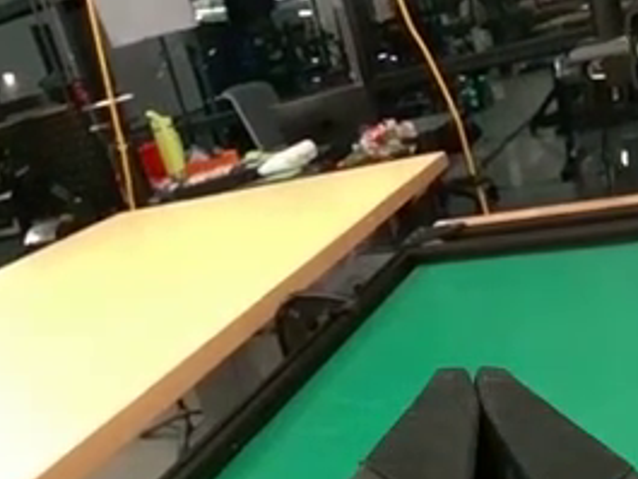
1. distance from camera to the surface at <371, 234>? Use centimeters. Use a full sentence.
Along the camera's viewing axis, the surface at <371, 234> is 109.1 centimeters out.
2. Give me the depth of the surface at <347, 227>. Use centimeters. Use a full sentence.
Along the camera's viewing axis, the surface at <347, 227> is 100.8 centimeters out.
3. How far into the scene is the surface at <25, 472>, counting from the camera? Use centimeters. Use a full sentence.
The camera is separated from the surface at <25, 472> by 54.8 centimeters.
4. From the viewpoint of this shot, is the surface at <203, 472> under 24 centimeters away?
no
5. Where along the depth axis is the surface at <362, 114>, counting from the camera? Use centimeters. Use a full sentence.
The range from the camera to the surface at <362, 114> is 243.4 centimeters.
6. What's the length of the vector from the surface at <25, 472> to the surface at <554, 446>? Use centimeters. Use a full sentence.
The distance from the surface at <25, 472> to the surface at <554, 446> is 54.1 centimeters.
